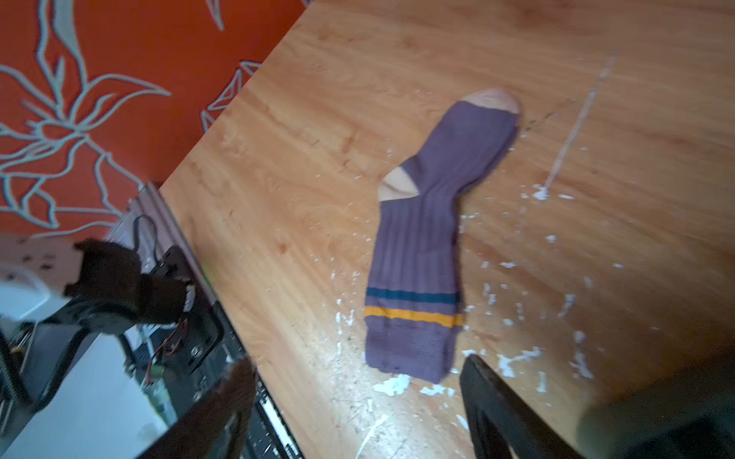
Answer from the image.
Measure the sideways offset of the sock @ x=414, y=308 from the jaws.
5.9 cm to the right.
how far forward along the approach axis is the sock relative to the finger tips
Around 13.3 cm.
